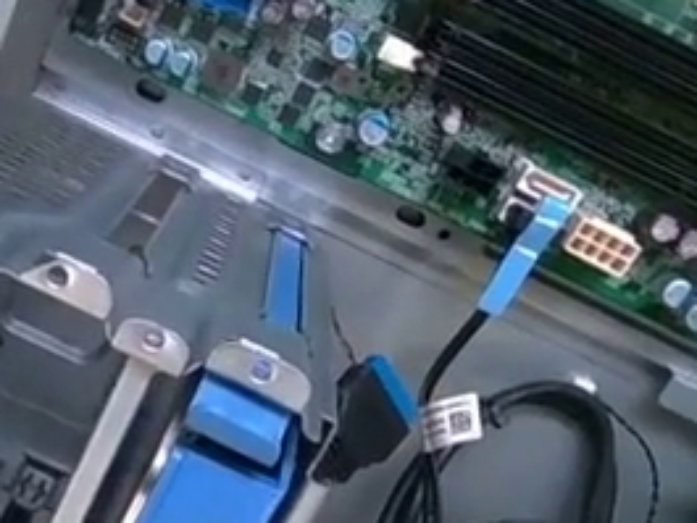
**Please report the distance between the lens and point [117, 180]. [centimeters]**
25.5

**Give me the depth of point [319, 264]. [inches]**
12.2

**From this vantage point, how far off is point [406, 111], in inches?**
11.9

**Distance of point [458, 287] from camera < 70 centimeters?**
Yes.

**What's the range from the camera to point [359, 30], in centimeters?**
29.7

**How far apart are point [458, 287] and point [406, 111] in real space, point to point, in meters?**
0.060

